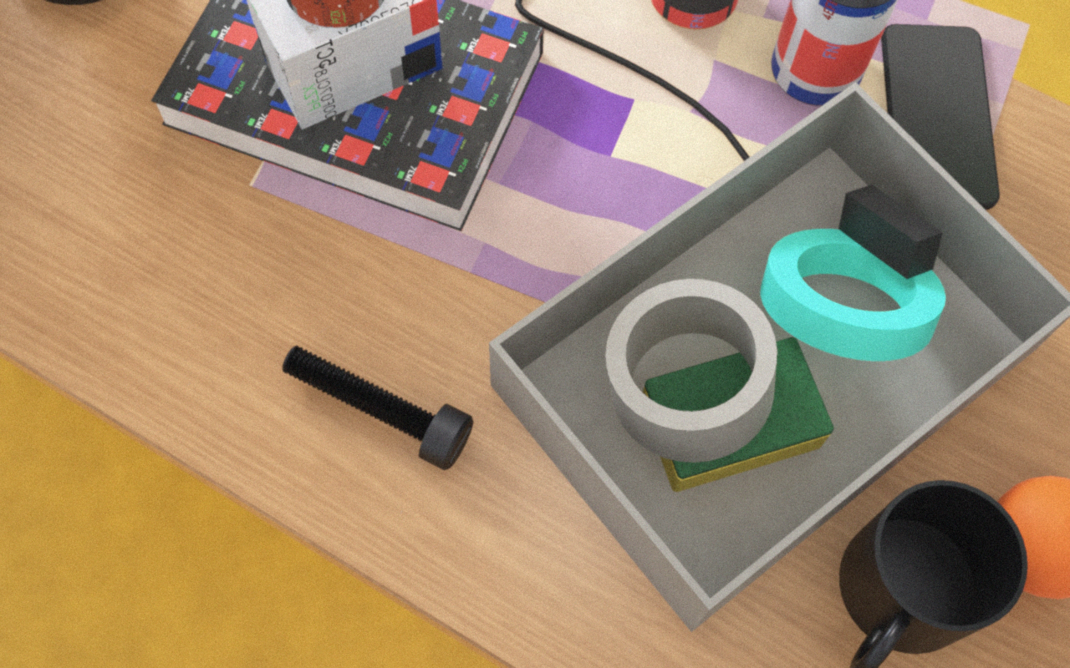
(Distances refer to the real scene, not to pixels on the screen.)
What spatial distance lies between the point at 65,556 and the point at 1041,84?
53.77 inches

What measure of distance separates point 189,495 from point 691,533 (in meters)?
0.849

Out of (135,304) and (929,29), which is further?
(929,29)

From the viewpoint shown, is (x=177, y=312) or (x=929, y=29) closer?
(x=177, y=312)

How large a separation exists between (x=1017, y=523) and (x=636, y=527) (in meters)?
0.224

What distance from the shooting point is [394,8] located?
0.808 metres

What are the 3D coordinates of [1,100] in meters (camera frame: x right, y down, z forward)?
(-0.377, -0.165, 0.909)

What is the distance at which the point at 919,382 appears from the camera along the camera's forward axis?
2.745 ft

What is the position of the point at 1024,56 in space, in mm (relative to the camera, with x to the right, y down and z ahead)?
(659, -374, 1733)

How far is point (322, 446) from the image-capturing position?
0.817 metres

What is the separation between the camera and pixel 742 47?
0.936 m

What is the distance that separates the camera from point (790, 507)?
2.636 feet

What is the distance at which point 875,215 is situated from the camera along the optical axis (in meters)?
0.819

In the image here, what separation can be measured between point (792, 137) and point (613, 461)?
237 mm

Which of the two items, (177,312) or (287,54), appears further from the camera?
(177,312)

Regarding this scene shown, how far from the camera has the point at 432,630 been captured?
4.692ft

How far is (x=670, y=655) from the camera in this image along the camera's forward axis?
0.772 metres
